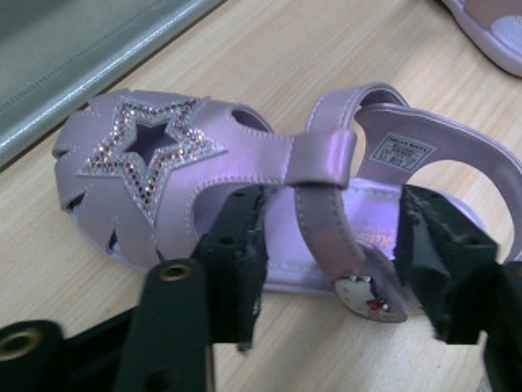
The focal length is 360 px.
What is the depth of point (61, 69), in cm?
17.8
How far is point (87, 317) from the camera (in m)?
0.137
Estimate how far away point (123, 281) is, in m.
0.144
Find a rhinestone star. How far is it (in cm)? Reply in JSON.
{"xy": [180, 146], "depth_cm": 11.3}
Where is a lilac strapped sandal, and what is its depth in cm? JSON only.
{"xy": [341, 231], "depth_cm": 9.2}
